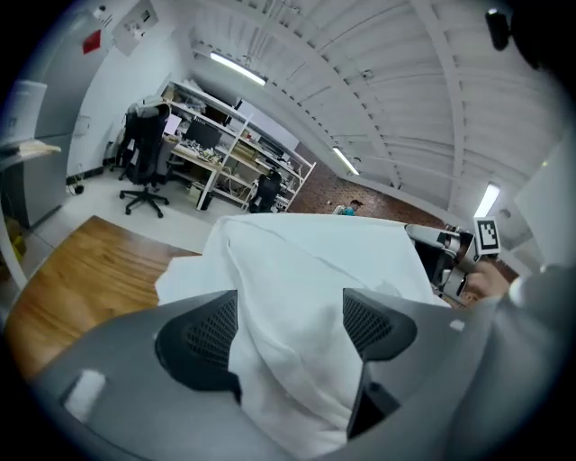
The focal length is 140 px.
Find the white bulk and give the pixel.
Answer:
(306,271)

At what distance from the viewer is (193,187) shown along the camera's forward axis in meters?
1.97
